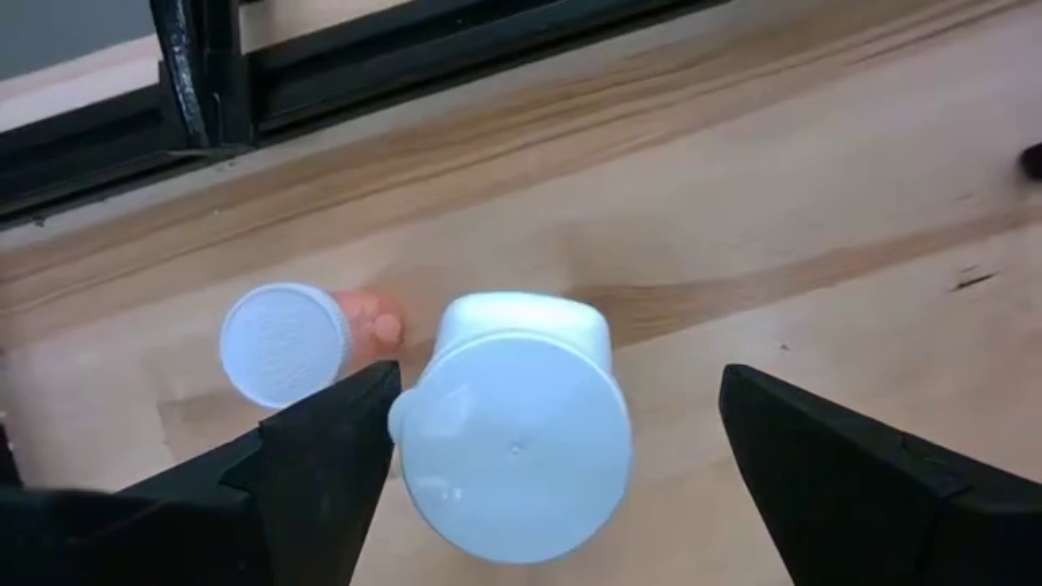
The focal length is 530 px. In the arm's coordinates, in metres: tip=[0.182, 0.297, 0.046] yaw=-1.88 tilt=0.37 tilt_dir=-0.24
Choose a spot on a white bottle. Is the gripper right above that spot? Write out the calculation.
White bottle: at (513, 430)
Spot straight below the gripper: (573, 389)
Error right in the image ≈ -0.011 m
Error up in the image ≈ -0.002 m
Image right, in the arm's axes = (cos(yaw), sin(yaw)) = (cos(-1.88), sin(-1.88)) = (-0.304, -0.953)
Image up, in the arm's axes = (-sin(yaw), cos(yaw)) = (0.953, -0.304)
Move = error right × image right + error up × image up = -0.011 × (-0.304, -0.953) + (-0.002) × (0.953, -0.304) = (0.001, 0.011) m
Target = tip + move = (0.182, 0.297) + (0.001, 0.011) = (0.183, 0.308) m
Length of the move = √(0.001² + 0.011²) = 0.011 m
Lined up (within 0.02 m)? 0.011 < 0.02, so yes
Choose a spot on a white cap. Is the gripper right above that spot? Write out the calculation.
White cap: at (284, 341)
Spot straight below the gripper: (573, 389)
Error right in the image ≈ -0.058 m
Error up in the image ≈ 0.011 m
Image right, in the arm's axes = (cos(yaw), sin(yaw)) = (cos(-1.88), sin(-1.88)) = (-0.304, -0.953)
Image up, in the arm's axes = (-sin(yaw), cos(yaw)) = (0.953, -0.304)
Move = error right × image right + error up × image up = -0.058 × (-0.304, -0.953) + 0.011 × (0.953, -0.304) = (0.028, 0.052) m
Target = tip + move = (0.182, 0.297) + (0.028, 0.052) = (0.210, 0.349) m
Length of the move = √(0.028² + 0.052²) = 0.059 m
Lined up (within 0.02 m)? 0.059 ≥ 0.02, so no
